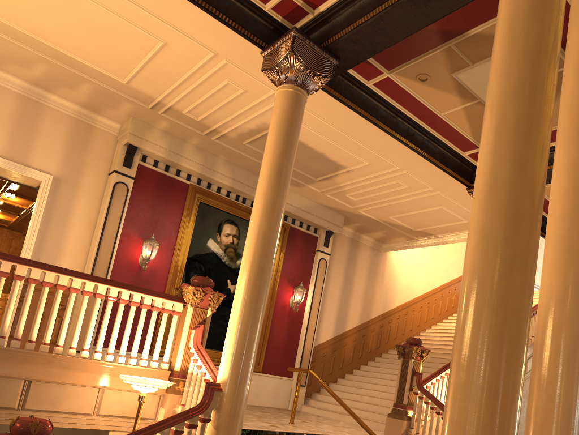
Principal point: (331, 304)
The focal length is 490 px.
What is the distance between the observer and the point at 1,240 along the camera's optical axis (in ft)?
40.9

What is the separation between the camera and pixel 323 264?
12.0 m

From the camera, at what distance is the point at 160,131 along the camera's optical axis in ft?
29.7

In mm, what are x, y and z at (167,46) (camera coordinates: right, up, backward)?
(-2208, 3478, -6610)

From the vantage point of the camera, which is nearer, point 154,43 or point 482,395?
point 482,395

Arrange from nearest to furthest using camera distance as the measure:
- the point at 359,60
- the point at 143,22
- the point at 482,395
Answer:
the point at 482,395 → the point at 359,60 → the point at 143,22

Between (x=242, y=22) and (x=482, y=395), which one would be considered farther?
(x=242, y=22)

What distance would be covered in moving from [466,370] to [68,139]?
29.0 ft

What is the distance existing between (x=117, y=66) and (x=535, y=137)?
695cm

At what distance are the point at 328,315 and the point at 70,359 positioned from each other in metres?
7.88

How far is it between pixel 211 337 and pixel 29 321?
128 inches

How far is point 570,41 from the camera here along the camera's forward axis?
3.28 meters

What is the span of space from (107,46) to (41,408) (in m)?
4.99

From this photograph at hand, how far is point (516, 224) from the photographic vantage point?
2358 mm

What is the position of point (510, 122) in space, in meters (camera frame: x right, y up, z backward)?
(0.90, 0.91, -2.46)

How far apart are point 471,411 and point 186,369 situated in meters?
4.39

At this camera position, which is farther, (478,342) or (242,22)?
(242,22)

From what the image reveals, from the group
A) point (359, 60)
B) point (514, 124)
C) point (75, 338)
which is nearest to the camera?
point (514, 124)

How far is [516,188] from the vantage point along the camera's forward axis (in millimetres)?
2388

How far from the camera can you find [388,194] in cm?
1034

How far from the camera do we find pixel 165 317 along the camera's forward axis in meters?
5.86

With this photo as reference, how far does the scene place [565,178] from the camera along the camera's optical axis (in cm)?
305

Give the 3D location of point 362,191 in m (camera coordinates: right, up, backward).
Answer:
(0.68, 2.39, -10.35)
